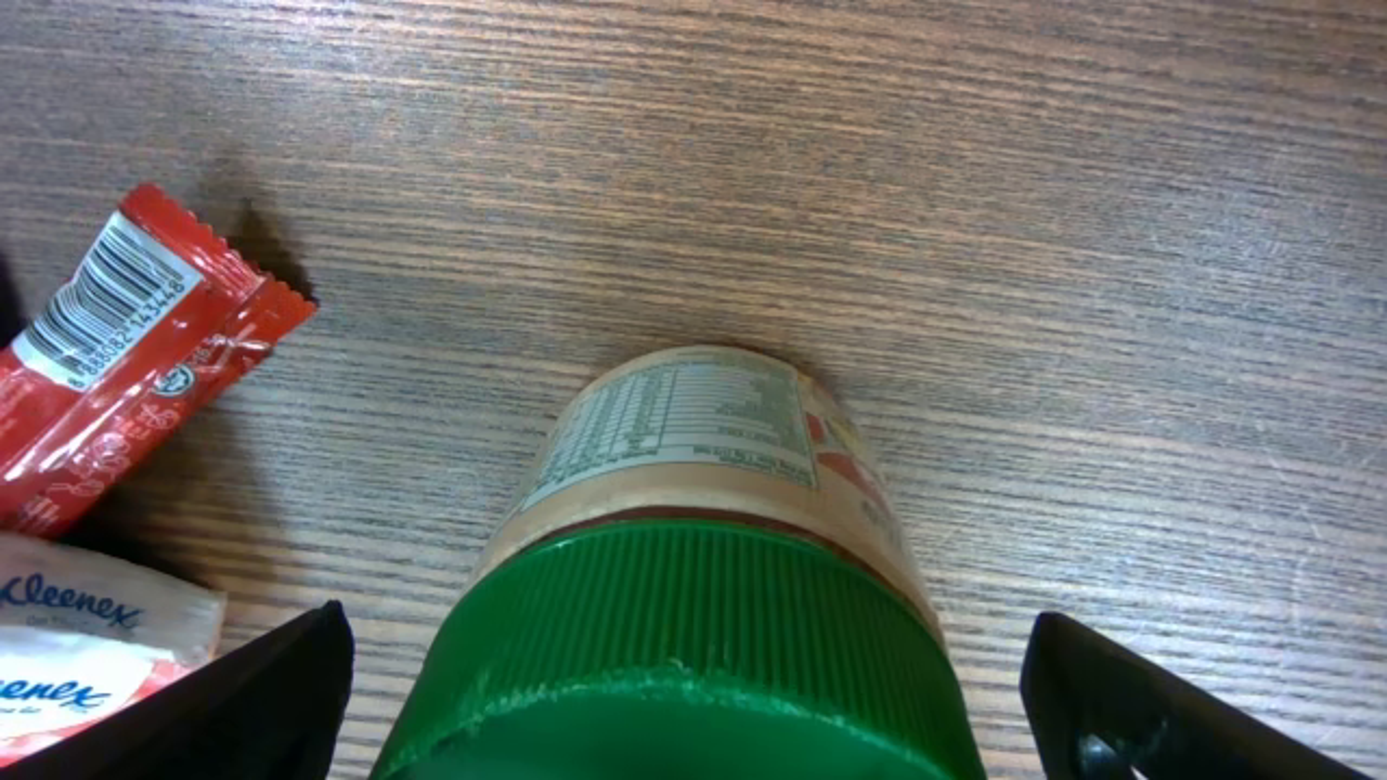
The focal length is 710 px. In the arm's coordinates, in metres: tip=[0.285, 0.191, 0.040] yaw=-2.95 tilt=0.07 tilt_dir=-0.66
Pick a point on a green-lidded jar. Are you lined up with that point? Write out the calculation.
Green-lidded jar: at (690, 638)
Where the gripper would land: (699, 466)
Offset right in the image ≈ 0.001 m
Offset up in the image ≈ 0.023 m (measured in the arm's xy plane; from this camera angle, the point appears below the landing spot)
Image right, in the arm's axes = (cos(yaw), sin(yaw)) = (cos(-2.95), sin(-2.95)) = (-0.982, -0.190)
Image up, in the arm's axes = (-sin(yaw), cos(yaw)) = (0.190, -0.982)
Move = offset right · image right + offset up · image up = 0.001 · (-0.982, -0.190) + 0.023 · (0.190, -0.982) = (0.003, -0.023) m
Target = tip + move = (0.285, 0.191) + (0.003, -0.023) = (0.288, 0.168) m
Length of the move = √(0.003² + (-0.023)²) = 0.023 m
Lined up (within 0.02 m)? 0.023 ≥ 0.02, so no
